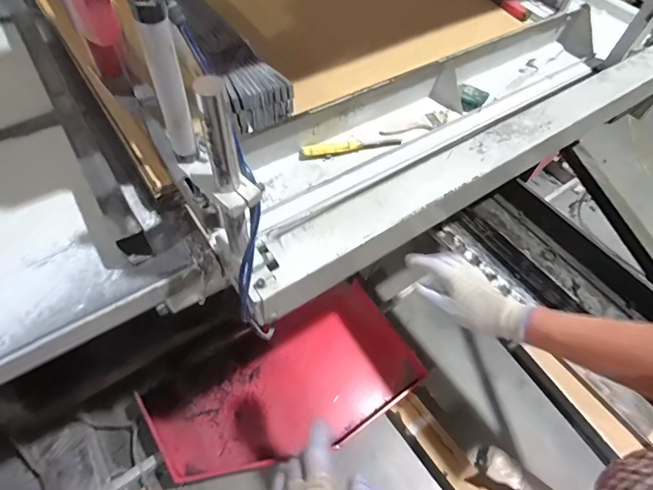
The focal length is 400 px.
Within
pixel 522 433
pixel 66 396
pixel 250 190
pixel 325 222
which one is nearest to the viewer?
pixel 250 190

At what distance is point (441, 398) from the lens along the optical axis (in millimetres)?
1437

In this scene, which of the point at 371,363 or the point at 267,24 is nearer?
the point at 267,24

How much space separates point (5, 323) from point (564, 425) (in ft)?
5.274

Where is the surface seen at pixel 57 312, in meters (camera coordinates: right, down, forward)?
(-0.406, 0.101, 0.601)

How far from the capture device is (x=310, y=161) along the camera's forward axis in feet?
2.633

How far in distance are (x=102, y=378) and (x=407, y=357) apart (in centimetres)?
99.5

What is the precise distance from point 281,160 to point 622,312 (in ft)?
2.600

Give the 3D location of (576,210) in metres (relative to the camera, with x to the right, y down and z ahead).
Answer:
(1.252, -0.170, 1.995)

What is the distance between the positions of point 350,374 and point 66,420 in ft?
2.979

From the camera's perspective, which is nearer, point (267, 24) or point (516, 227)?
point (516, 227)

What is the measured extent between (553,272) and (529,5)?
768mm

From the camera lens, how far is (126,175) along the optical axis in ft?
2.489

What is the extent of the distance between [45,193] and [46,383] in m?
0.684

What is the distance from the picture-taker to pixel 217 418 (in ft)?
4.167

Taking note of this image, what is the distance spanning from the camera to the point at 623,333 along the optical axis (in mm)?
417

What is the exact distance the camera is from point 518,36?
1.054 metres

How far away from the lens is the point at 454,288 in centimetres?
52.6

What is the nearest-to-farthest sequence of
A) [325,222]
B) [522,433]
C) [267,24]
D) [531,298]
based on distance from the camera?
[325,222]
[531,298]
[267,24]
[522,433]

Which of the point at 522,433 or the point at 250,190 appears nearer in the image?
the point at 250,190

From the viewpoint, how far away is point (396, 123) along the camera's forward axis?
87.5 cm

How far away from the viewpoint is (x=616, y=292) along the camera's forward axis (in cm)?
86.8

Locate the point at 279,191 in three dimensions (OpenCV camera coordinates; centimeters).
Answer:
(-8.8, -10.1, 75.3)
